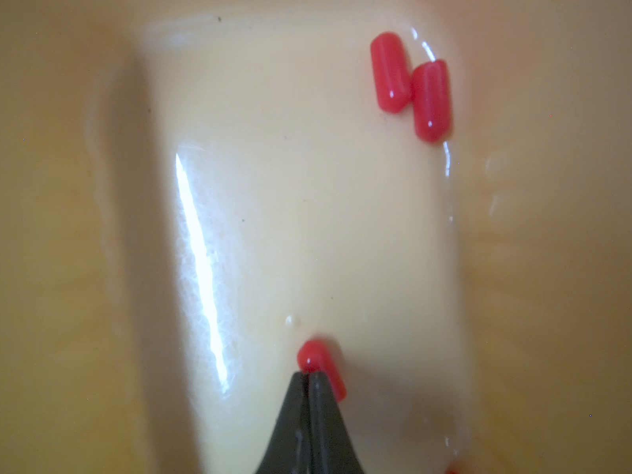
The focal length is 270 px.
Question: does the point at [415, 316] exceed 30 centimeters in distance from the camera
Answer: no

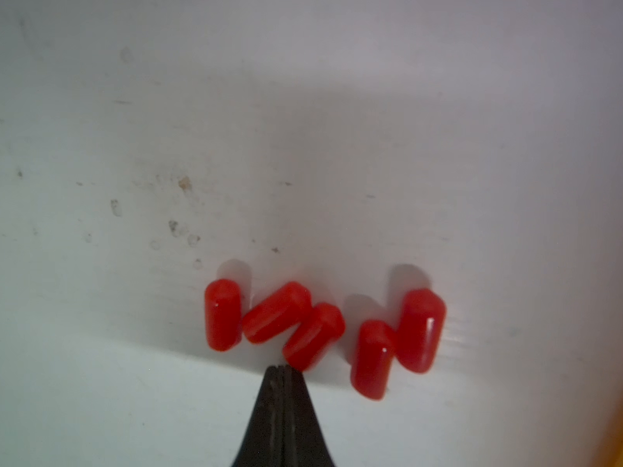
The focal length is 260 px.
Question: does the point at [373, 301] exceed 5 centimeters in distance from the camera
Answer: yes

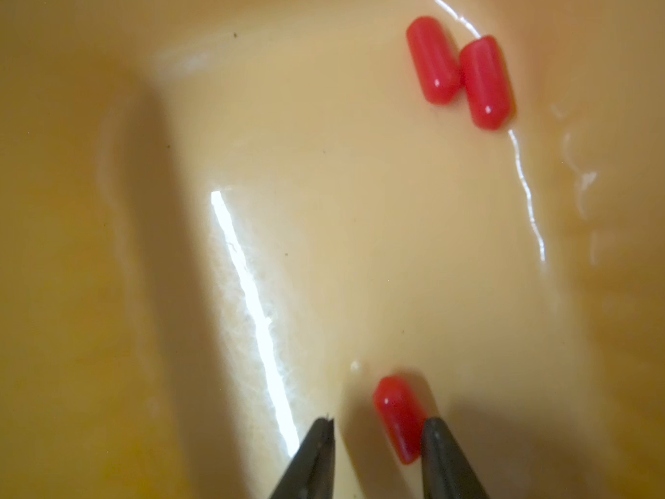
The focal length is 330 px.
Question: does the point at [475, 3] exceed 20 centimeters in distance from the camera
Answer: no

